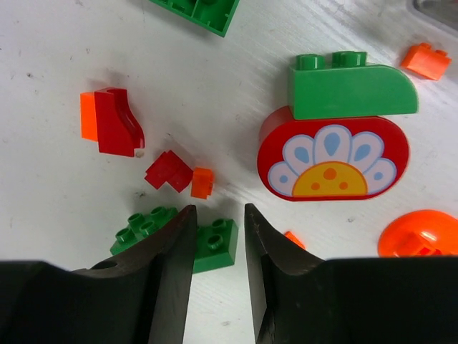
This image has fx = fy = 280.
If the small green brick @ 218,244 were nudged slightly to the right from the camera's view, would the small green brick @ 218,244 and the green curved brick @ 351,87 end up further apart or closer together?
closer together

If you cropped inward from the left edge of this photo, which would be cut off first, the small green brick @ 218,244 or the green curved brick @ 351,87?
the small green brick

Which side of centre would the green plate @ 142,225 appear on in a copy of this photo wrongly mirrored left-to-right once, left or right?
right

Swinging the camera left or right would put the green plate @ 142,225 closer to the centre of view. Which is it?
left

